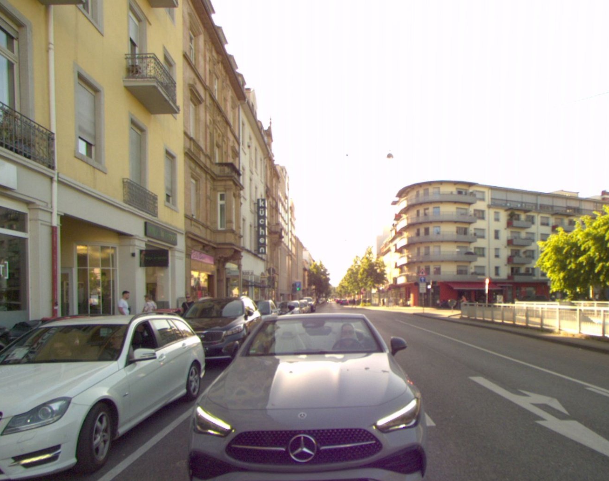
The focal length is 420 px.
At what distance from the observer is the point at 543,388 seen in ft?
22.8

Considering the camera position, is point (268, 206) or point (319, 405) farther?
point (268, 206)

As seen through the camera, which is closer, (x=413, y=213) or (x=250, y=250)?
(x=250, y=250)

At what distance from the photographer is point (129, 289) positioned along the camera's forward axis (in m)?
14.7

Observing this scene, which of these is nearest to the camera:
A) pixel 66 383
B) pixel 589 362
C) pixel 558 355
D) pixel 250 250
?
pixel 66 383

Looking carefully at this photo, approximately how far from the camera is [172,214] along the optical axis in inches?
726

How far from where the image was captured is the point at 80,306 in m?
15.7

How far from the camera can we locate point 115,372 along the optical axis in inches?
183

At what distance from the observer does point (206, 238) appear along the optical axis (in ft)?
75.3

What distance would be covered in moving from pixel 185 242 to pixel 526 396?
16.2 m

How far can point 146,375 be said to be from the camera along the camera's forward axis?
512 cm

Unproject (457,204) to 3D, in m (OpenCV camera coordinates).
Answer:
(22.41, -5.05, 61.29)

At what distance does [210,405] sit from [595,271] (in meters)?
33.0

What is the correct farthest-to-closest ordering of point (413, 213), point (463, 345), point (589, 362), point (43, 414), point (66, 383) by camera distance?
point (413, 213) > point (463, 345) > point (589, 362) > point (66, 383) > point (43, 414)

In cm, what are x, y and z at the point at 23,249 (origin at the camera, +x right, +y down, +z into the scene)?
(-623, 27, 1009)

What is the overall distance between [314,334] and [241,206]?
1073 inches

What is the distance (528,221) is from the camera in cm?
6437

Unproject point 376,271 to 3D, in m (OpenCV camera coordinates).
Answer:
(13.89, 5.92, 79.15)

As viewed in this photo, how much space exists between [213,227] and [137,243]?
9.41 meters

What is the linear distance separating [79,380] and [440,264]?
60195 mm

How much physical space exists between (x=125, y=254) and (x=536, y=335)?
50.7 feet

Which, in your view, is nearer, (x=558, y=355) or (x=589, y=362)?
(x=589, y=362)

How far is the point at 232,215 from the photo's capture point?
24617 mm
